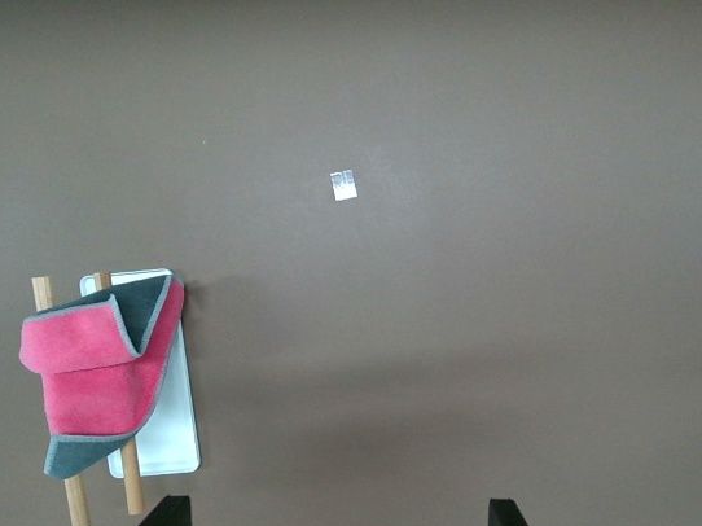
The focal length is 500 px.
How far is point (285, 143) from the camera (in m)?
0.561
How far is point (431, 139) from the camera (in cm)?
56.0
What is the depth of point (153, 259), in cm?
57.6
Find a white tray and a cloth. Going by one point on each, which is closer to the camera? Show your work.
White tray: pixel (167, 439), depth ≈ 59.3 cm
Cloth: pixel (99, 349), depth ≈ 44.9 cm
Comparison: 44.9 < 59.3
Closer: cloth
